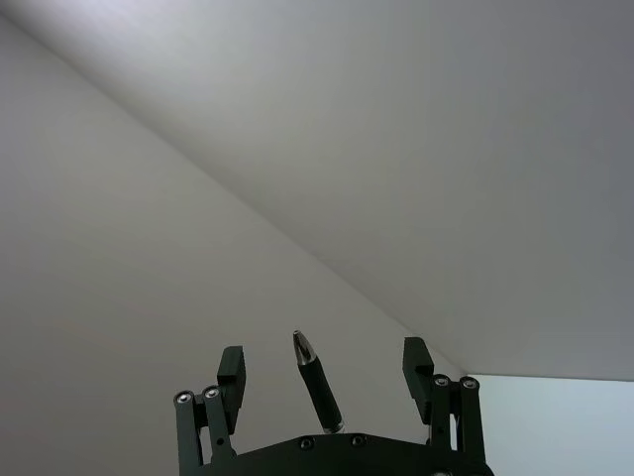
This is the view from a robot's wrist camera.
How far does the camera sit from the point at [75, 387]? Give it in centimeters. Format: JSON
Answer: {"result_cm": 69}
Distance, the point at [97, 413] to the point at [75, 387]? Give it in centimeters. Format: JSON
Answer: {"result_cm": 6}
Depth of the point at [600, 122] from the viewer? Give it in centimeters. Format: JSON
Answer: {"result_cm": 27}
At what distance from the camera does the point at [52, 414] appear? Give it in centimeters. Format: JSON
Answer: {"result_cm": 67}
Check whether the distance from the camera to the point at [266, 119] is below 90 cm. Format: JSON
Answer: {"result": true}
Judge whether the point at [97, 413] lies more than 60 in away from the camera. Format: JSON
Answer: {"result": false}
